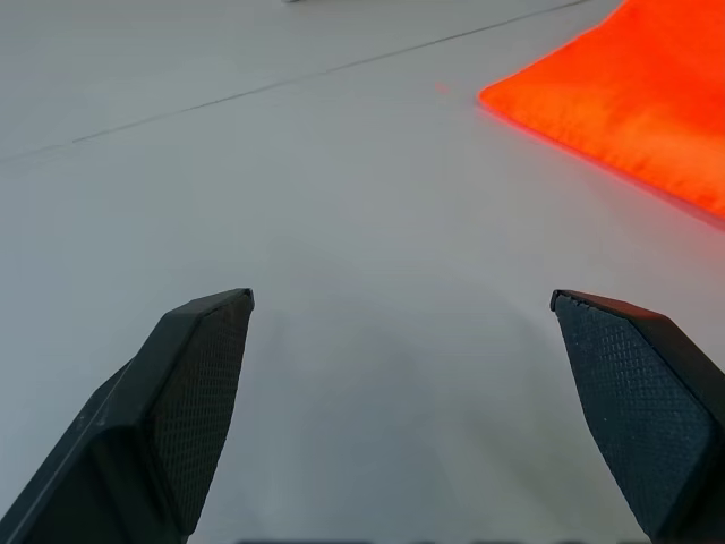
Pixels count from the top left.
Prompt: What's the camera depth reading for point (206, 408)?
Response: roughly 7.4 centimeters

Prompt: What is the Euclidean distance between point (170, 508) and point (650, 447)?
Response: roughly 7.0 centimeters

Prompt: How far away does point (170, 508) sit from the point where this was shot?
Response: roughly 6.3 centimeters

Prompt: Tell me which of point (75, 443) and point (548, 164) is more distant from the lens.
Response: point (548, 164)

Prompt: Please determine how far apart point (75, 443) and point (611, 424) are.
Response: roughly 8.1 centimeters

